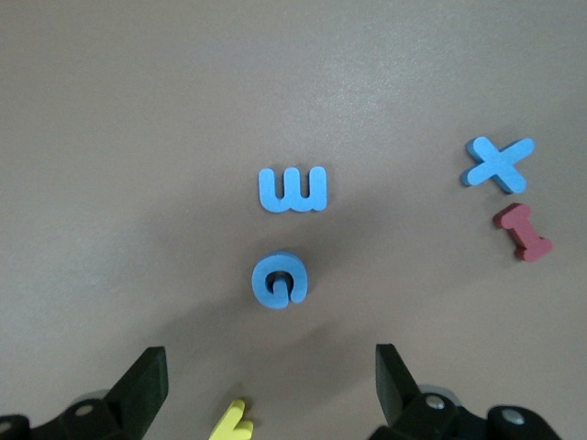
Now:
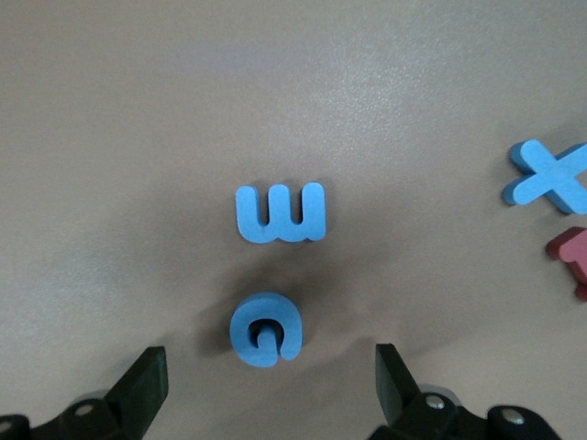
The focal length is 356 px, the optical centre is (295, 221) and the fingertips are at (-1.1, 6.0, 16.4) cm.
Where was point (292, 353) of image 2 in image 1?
[299, 297]
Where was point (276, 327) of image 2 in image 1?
[288, 277]
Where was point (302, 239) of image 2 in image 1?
[308, 210]
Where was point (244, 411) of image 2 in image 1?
[261, 344]
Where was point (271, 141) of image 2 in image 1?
[285, 134]
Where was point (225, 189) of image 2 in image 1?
[249, 171]
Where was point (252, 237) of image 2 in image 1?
[271, 208]
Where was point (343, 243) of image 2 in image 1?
[340, 213]
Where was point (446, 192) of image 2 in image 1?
[418, 176]
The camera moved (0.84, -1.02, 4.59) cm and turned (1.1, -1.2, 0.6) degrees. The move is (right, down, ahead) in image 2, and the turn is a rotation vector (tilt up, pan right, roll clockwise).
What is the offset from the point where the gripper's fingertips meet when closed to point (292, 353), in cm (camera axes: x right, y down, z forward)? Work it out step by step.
Match in image 1: (299, 297)
Lens distortion: small
With the camera's turn undone = (299, 297) rotated by (-1.1, 1.2, -0.6) degrees = (307, 304)
Parallax in y = 304 - 353 = -49 px
Pixels from centre = 304 - 221 = 83 px
Depth = (focal length × move down - pixels from centre × move ahead) / parallax = (356 × (-1.02) - 83 × 4.59) / (-49) = (-363.12 - 380.97) / (-49) = -744.09 / (-49) = 15.2 cm
Right of the camera = (x - centre x) × depth / focal length = (292 - 295) × 15.2 / 356 = -0.1 cm
Down from the camera = (y - centre y) × depth / focal length = (353 - 221) × 15.2 / 356 = 5.6 cm
Offset = (right, down, depth) - fingertips = (-0.1, 5.6, 15.2) - (-1.1, 6.0, 16.4) = (1.0, -0.4, -1.2) cm
Between the fingers? yes
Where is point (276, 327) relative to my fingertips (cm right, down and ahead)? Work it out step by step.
Match in image 1: (288, 277)
Lens distortion: small
With the camera's turn undone = (288, 277) rotated by (-1.1, 1.2, -0.6) degrees = (296, 284)
Parallax in y = 284 - 327 = -43 px
Pixels from centre = 284 - 221 = 63 px
Depth = (focal length × move down - pixels from centre × move ahead) / parallax = (356 × (-1.02) - 63 × 4.59) / (-43) = (-363.12 - 289.17) / (-43) = -652.29 / (-43) = 15.2 cm
Right of the camera = (x - centre x) × depth / focal length = (276 - 295) × 15.2 / 356 = -0.8 cm
Down from the camera = (y - centre y) × depth / focal length = (327 - 221) × 15.2 / 356 = 4.5 cm
Offset = (right, down, depth) - fingertips = (-0.8, 4.5, 15.2) - (-1.1, 6.0, 16.4) = (0.3, -1.5, -1.2) cm
Between the fingers? maybe
